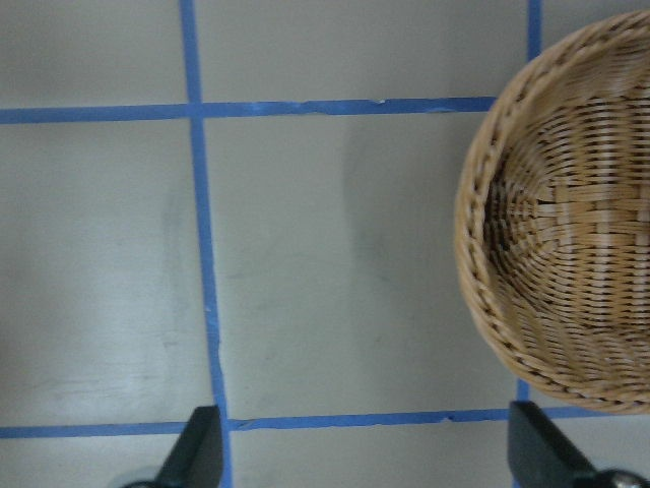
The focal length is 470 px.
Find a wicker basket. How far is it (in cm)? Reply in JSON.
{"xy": [554, 198], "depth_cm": 33.5}
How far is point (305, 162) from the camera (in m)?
0.332
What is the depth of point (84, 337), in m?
0.351
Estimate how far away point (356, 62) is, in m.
0.321
